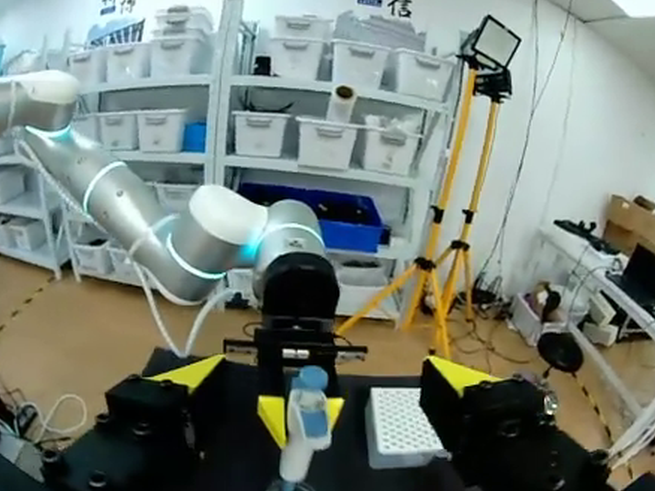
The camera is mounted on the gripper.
Find the depth of the lamp seen at 494,44.
=> 1.08 m
Is the spot at 308,8 nearer to the camera than the spot at 370,56, or the other way round?
=> the spot at 370,56
distance from the spot at 370,56 to the lamp seen at 494,44?
=> 0.61 m
Tell me how far into the scene the spot at 489,184 sits, measured from the camera.
=> 2.07 m
How far off is the spot at 292,26 from the spot at 308,8?
=> 0.51 m
